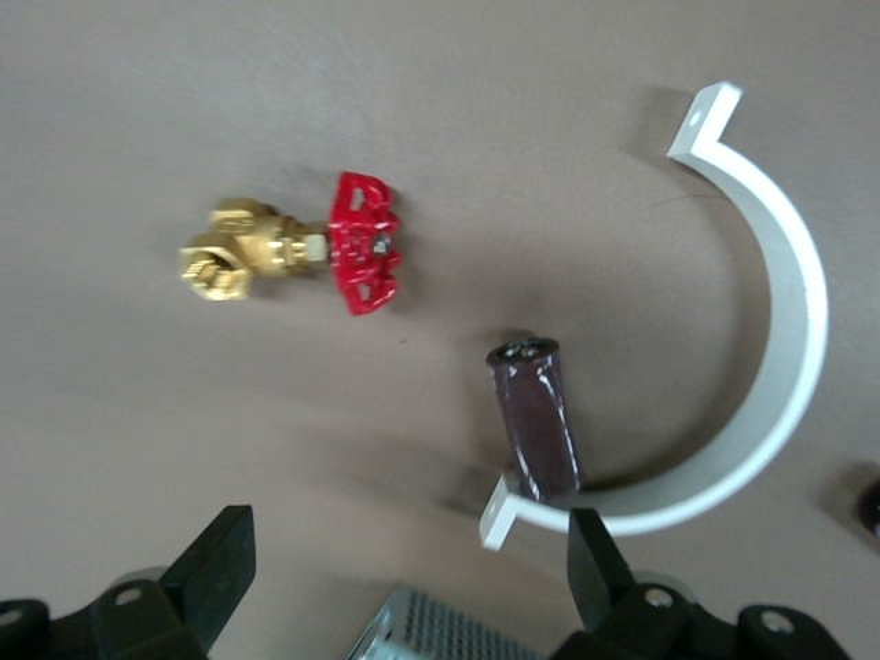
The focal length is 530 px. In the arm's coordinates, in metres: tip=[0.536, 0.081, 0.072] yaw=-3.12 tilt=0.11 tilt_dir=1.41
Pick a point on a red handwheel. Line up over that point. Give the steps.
Red handwheel: at (363, 246)
Spot straight below the gripper: (424, 439)
Offset right in the picture ≈ -0.016 m
Offset up in the picture ≈ 0.087 m
Picture right, in the arm's axes = (cos(yaw), sin(yaw)) = (cos(-3.12), sin(-3.12)) = (-1.000, -0.022)
Picture up, in the arm's axes = (-sin(yaw), cos(yaw)) = (0.022, -1.000)
Move = offset right × picture right + offset up × picture up = -0.016 × (-1.000, -0.022) + 0.087 × (0.022, -1.000) = (0.018, -0.087) m
New position = tip + move = (0.536, 0.081) + (0.018, -0.087) = (0.554, -0.006) m
Distance to move = √(0.018² + (-0.087)²) = 0.089 m
Lined up to begin with (within 0.02 m)? 0.089 ≥ 0.02, so no
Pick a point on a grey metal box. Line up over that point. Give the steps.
Grey metal box: at (442, 633)
Spot straight below the gripper: (424, 439)
Offset right in the picture ≈ 0.006 m
Offset up in the picture ≈ -0.091 m
Picture right, in the arm's axes = (cos(yaw), sin(yaw)) = (cos(-3.12), sin(-3.12)) = (-1.000, -0.022)
Picture up, in the arm's axes = (-sin(yaw), cos(yaw)) = (0.022, -1.000)
Move = offset right × picture right + offset up × picture up = 0.006 × (-1.000, -0.022) + (-0.091) × (0.022, -1.000) = (-0.008, 0.091) m
New position = tip + move = (0.536, 0.081) + (-0.008, 0.091) = (0.528, 0.172) m
Distance to move = √((-0.008)² + 0.091²) = 0.091 m
Lined up to begin with (within 0.02 m)? 0.091 ≥ 0.02, so no
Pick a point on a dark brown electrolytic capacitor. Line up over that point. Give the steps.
Dark brown electrolytic capacitor: at (535, 420)
Spot straight below the gripper: (424, 439)
Offset right in the picture ≈ 0.045 m
Offset up in the picture ≈ 0.018 m
Picture right, in the arm's axes = (cos(yaw), sin(yaw)) = (cos(-3.12), sin(-3.12)) = (-1.000, -0.022)
Picture up, in the arm's axes = (-sin(yaw), cos(yaw)) = (0.022, -1.000)
Move = offset right × picture right + offset up × picture up = 0.045 × (-1.000, -0.022) + 0.018 × (0.022, -1.000) = (-0.045, -0.019) m
New position = tip + move = (0.536, 0.081) + (-0.045, -0.019) = (0.491, 0.062) m
Distance to move = √((-0.045)² + (-0.019)²) = 0.049 m
Lined up to begin with (within 0.02 m)? 0.049 ≥ 0.02, so no
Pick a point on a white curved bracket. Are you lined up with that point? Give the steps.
White curved bracket: at (784, 344)
Spot straight below the gripper: (424, 439)
Offset right in the picture ≈ 0.148 m
Offset up in the picture ≈ 0.045 m
Picture right, in the arm's axes = (cos(yaw), sin(yaw)) = (cos(-3.12), sin(-3.12)) = (-1.000, -0.022)
Picture up, in the arm's axes = (-sin(yaw), cos(yaw)) = (0.022, -1.000)
Move = offset right × picture right + offset up × picture up = 0.148 × (-1.000, -0.022) + 0.045 × (0.022, -1.000) = (-0.147, -0.048) m
New position = tip + move = (0.536, 0.081) + (-0.147, -0.048) = (0.389, 0.033) m
Distance to move = √((-0.147)² + (-0.048)²) = 0.155 m
Lined up (within 0.02 m)? 0.155 ≥ 0.02, so no
